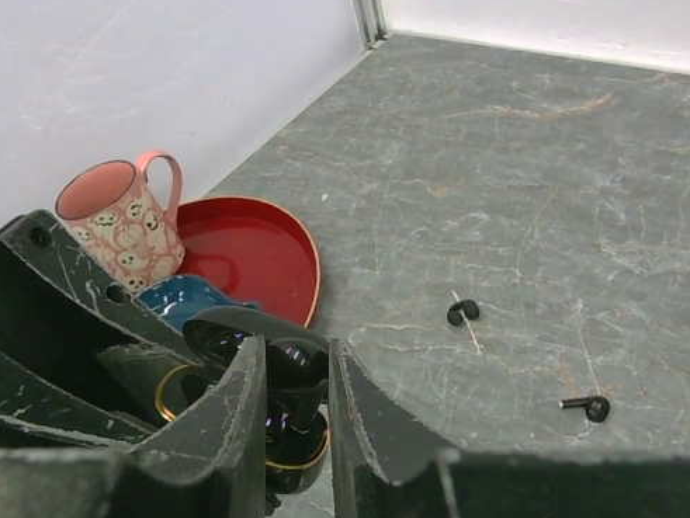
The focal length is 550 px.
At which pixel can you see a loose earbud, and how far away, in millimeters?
[463,312], 472 millimeters

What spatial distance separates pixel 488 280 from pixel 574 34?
392 mm

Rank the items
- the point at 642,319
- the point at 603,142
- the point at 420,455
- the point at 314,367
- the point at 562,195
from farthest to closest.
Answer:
the point at 603,142 > the point at 562,195 > the point at 642,319 > the point at 314,367 > the point at 420,455

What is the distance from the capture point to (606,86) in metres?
0.633

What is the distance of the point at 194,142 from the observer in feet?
2.404

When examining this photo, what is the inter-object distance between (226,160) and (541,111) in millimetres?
419

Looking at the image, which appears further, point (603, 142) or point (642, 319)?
point (603, 142)

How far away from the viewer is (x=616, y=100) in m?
0.614

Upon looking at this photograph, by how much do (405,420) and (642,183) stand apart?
0.517 meters

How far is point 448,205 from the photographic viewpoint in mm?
566

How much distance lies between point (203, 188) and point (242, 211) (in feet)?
0.585

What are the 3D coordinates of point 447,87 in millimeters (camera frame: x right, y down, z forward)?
(128, -216, 709)

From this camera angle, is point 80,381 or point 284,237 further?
point 284,237

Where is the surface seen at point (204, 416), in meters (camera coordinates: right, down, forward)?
(-0.024, 0.027, 0.091)

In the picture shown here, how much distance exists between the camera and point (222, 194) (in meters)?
0.675

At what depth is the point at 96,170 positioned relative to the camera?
21.48 inches

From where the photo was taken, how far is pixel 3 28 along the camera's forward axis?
1.704ft

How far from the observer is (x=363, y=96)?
743 millimetres
